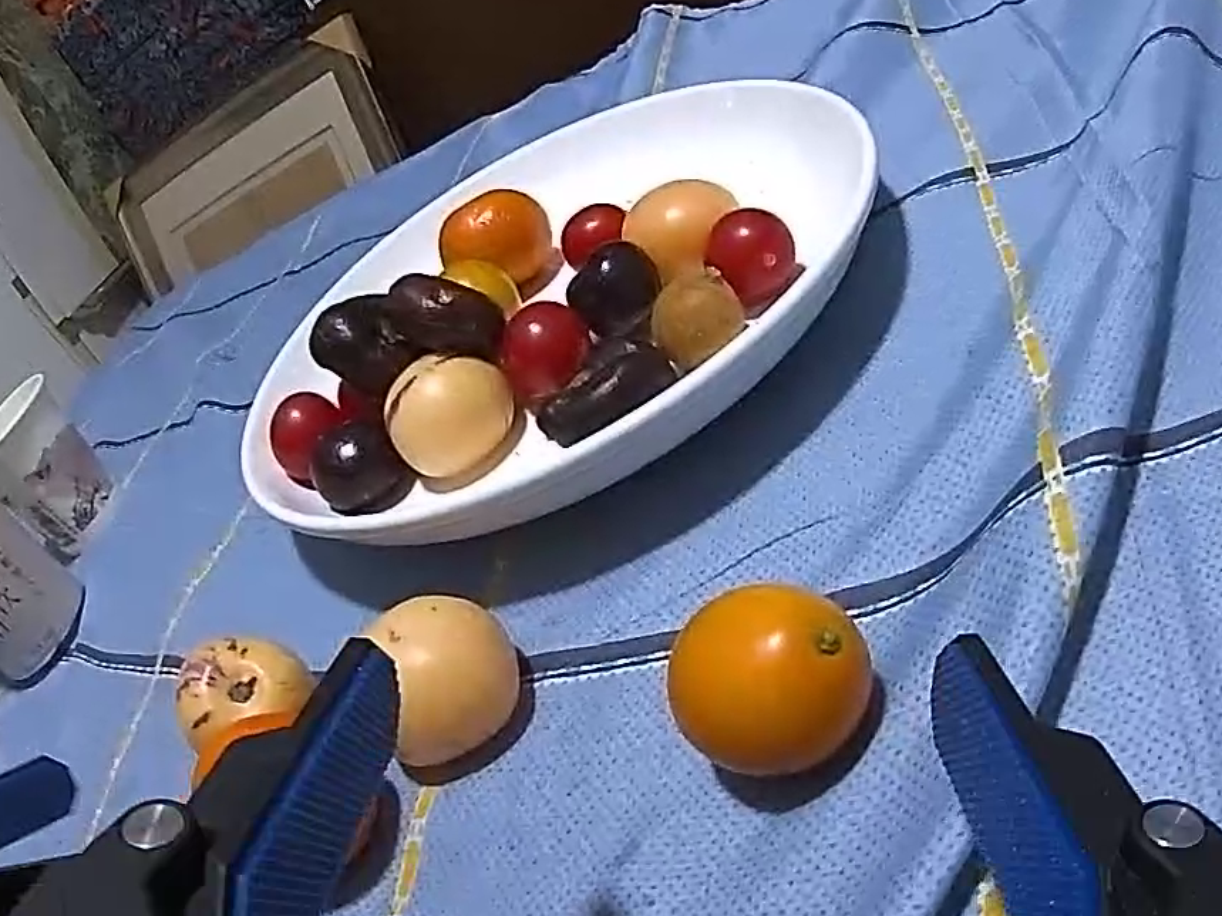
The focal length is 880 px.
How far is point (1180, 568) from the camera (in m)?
0.153
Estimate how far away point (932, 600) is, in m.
0.172
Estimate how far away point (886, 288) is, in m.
0.265
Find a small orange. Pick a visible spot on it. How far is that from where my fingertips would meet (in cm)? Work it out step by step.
Where the fingertips would meet: pixel (676, 663), depth ≈ 12.9 cm
Small orange: pixel (771, 677), depth ≈ 14.5 cm
Forward = object depth - fingertip depth = 14.5 - 12.9 = 1.6 cm
Right of the fingertips ≈ 1.6 cm
Down from the fingertips ≈ 0.7 cm
Total distance = sqrt(forward^2 + right^2 + down^2) = sqrt(1.6^2 + 1.6^2 + 0.7^2) = 2.4 cm
